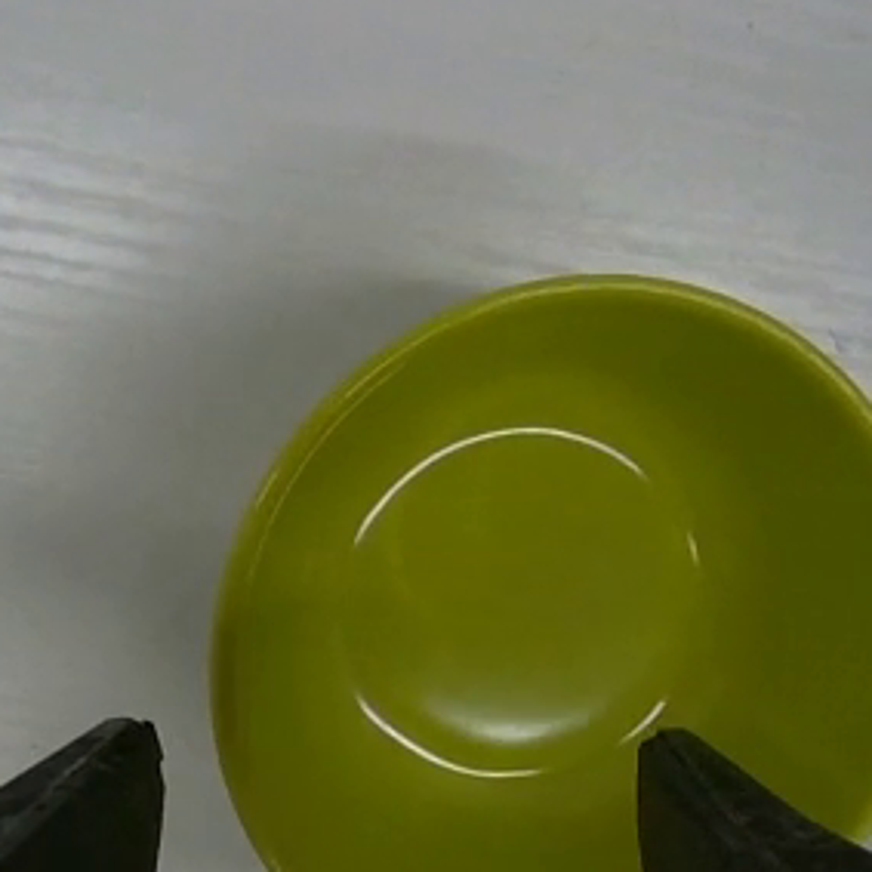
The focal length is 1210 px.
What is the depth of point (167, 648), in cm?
21.6
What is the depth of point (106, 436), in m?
0.205
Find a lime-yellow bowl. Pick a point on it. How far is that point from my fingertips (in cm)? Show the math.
Where the fingertips would meet: at (402, 749), depth ~ 14.9 cm
Lime-yellow bowl: at (602, 509), depth ~ 21.8 cm
Ahead = object depth - fingertip depth = 21.8 - 14.9 = 6.9 cm
Right of the fingertips ~ 3.3 cm
Down from the fingertips ~ -3.6 cm
Total distance = sqrt(ahead**2 + right**2 + down**2) = sqrt(6.9**2 + 3.3**2 + (-3.6)**2) = 8.5 cm
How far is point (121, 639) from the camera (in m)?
0.214
